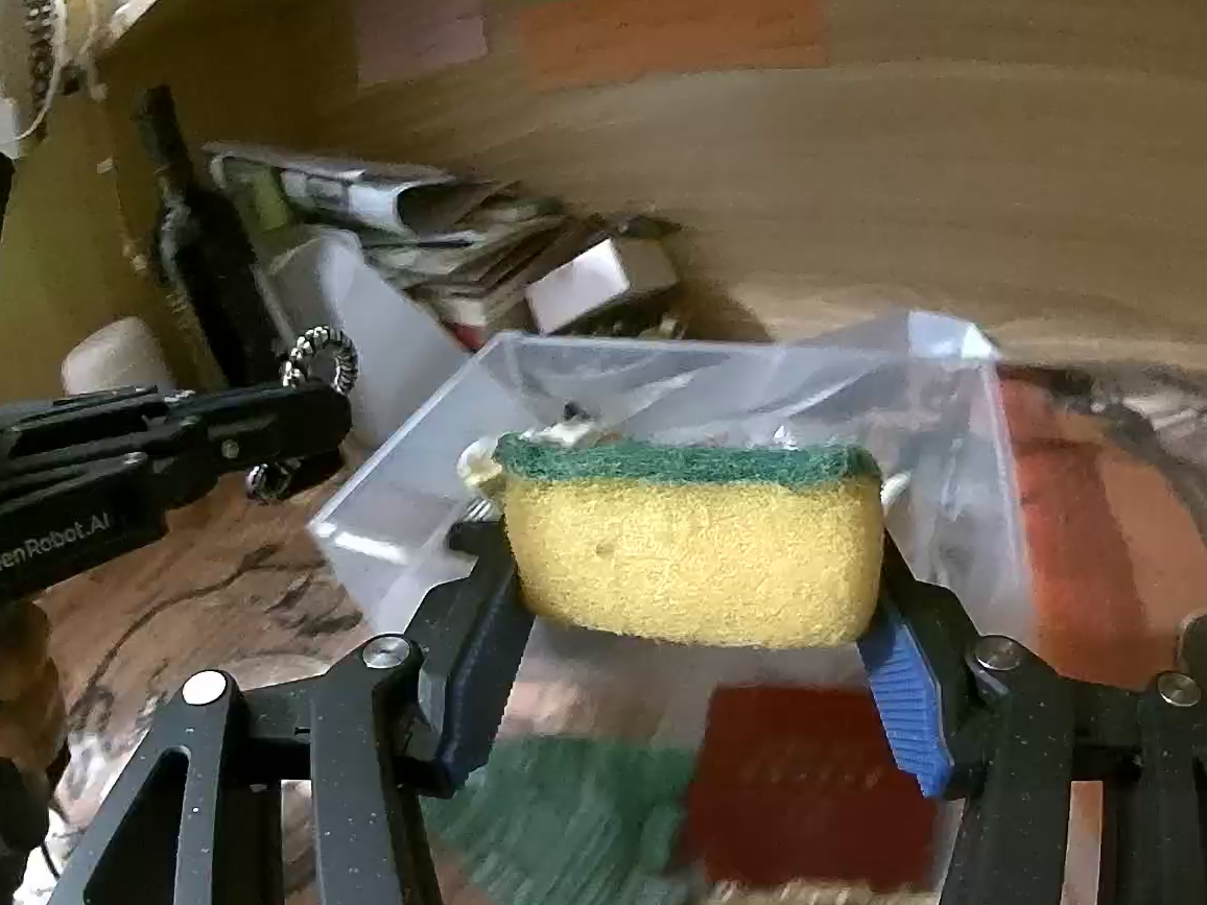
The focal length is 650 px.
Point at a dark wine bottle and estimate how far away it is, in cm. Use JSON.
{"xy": [203, 252], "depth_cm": 31.2}
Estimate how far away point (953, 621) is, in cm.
8.1
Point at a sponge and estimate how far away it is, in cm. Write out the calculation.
Position in the image: (638, 539)
Edges: (684, 641), (690, 447)
Apparent size = √((690 - 684)² + (641 - 447)²) = 194 px
True size ≈ 2.7 cm
Distance = focal length · true size / apparent size = 650 · 2.7 / 194 = 9.0 cm
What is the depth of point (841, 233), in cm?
38.5
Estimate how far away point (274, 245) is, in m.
0.360
